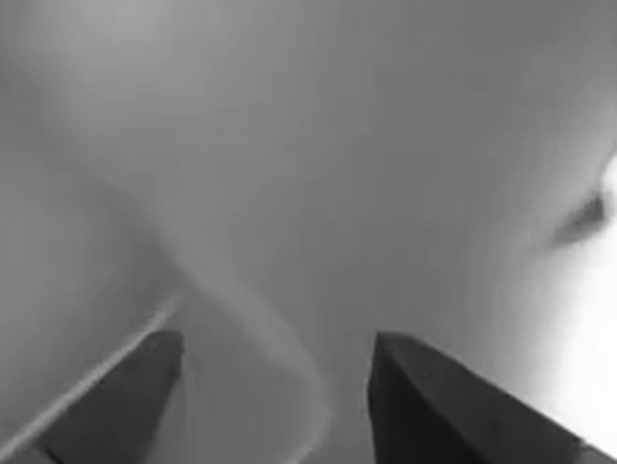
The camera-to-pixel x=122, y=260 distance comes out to 24 centimeters.
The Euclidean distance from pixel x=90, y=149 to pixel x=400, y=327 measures 13 centimeters.
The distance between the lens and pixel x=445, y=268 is 30 centimeters.
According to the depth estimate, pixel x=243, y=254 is 26 centimeters from the camera.
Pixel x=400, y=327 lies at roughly 30 centimeters from the camera.
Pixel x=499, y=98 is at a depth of 28 centimeters.
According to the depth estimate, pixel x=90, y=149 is 22 centimeters from the camera.
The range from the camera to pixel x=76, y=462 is 7 centimeters.
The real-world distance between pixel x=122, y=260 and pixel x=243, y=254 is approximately 4 centimeters.
